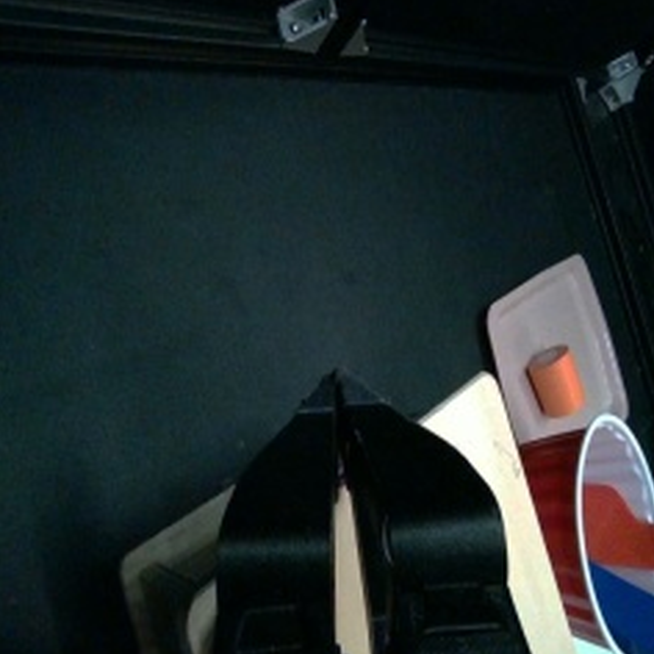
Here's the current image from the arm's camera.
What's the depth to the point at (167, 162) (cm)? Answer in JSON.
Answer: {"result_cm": 22.9}
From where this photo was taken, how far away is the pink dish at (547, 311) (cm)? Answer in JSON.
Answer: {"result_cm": 40.7}
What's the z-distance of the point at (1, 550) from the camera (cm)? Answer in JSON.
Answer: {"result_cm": 16.9}
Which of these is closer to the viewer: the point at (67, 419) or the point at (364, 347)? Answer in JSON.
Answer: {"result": "point at (67, 419)"}
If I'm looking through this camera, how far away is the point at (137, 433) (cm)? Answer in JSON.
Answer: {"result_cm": 20.1}
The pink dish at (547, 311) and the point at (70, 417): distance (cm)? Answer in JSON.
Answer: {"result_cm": 38.9}
